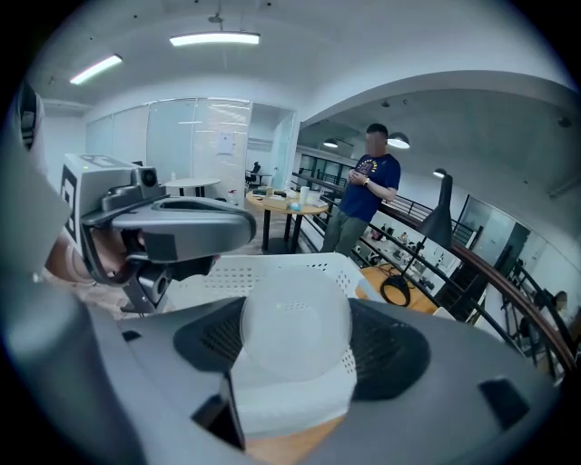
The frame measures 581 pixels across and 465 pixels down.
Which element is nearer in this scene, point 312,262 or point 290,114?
point 312,262

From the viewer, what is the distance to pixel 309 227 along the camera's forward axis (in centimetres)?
249.5

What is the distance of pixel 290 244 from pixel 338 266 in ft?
5.910

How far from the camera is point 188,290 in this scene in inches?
8.36

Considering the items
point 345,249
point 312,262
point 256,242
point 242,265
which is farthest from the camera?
point 256,242

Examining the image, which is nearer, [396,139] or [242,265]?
[242,265]

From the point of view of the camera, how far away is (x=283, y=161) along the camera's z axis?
299.3cm

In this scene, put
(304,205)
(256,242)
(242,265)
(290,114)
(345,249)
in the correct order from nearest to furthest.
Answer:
1. (242,265)
2. (345,249)
3. (304,205)
4. (256,242)
5. (290,114)

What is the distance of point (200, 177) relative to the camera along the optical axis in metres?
2.306

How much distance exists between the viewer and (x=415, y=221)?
0.818 m

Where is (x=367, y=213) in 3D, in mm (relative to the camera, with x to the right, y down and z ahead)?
(584, -150, 1063)

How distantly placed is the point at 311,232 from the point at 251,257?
2.102 metres

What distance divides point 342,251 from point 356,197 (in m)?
0.488

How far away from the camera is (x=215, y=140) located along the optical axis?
6.904ft

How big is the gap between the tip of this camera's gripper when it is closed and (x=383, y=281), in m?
0.616

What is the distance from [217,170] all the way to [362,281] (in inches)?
120.18

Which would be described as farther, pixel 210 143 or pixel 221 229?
pixel 210 143

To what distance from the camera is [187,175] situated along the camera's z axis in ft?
7.187

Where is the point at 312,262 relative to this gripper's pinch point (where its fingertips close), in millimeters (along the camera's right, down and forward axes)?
(42, 18, 198)

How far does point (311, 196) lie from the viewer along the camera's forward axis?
1.664m

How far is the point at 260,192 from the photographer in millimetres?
1448

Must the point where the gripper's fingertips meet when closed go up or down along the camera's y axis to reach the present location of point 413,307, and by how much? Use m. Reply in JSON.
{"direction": "down", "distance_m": 0.257}

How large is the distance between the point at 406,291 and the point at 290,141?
317.1 cm

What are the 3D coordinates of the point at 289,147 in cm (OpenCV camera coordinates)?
(-17.7, -183.7, 269.5)

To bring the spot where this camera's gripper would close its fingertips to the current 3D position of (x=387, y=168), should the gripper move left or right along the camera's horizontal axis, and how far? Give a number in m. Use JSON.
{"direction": "right", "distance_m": 0.684}

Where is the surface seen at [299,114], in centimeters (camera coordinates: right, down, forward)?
(4.0, -252.3, 241.2)

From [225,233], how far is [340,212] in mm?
1215
